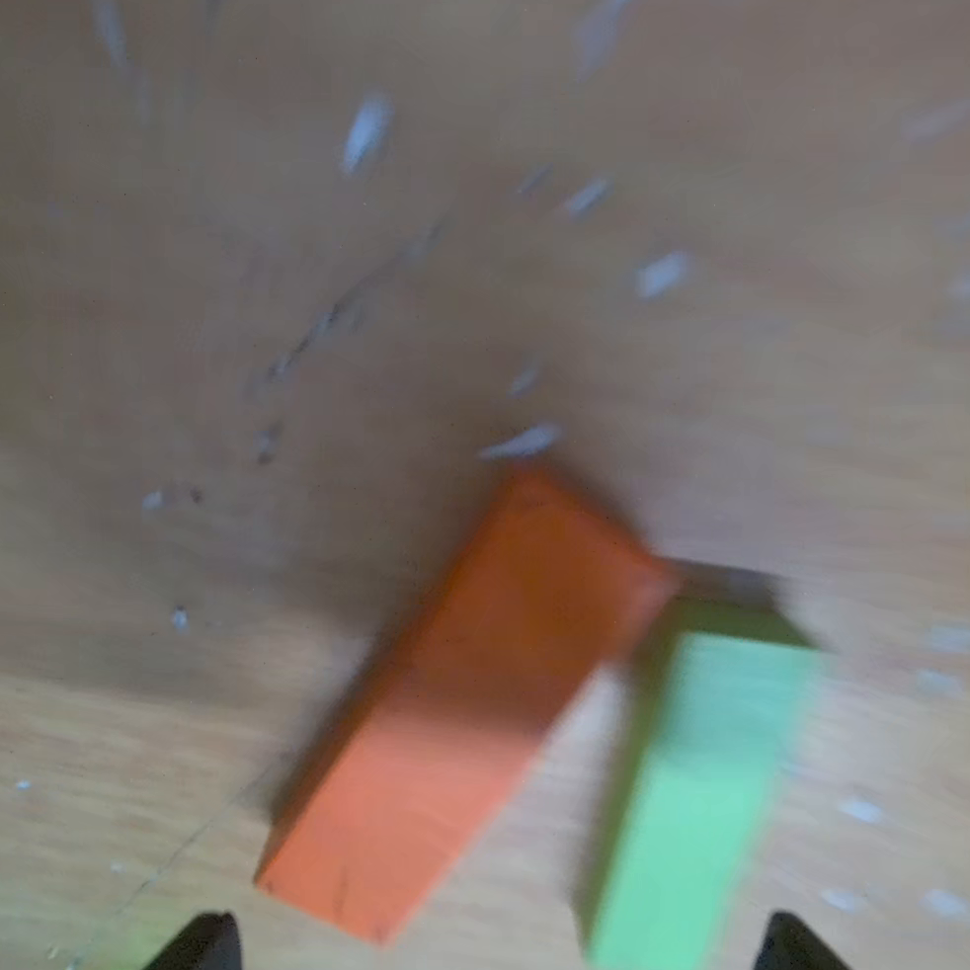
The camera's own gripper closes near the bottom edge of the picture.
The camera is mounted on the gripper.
Prompt: End effector frame, image vertical: up or down toward the orange block at (x=553, y=592)?
Response: up

Prompt: do i go right to grab the orange block at (x=553, y=592)?
Response: yes

Prompt: How far forward of the tool tip is the orange block at (x=553, y=592), along the tool axis?
Response: approximately 2.8 centimeters

Prompt: Given the gripper's current pointing direction, how far ahead of the fingertips is the green block at (x=731, y=666)?
Response: approximately 2.8 centimeters

Prompt: Lining up with the green block at (x=731, y=666) — what's the left/right and up/down move for the gripper?
Response: right by 4.1 centimeters, up by 2.6 centimeters

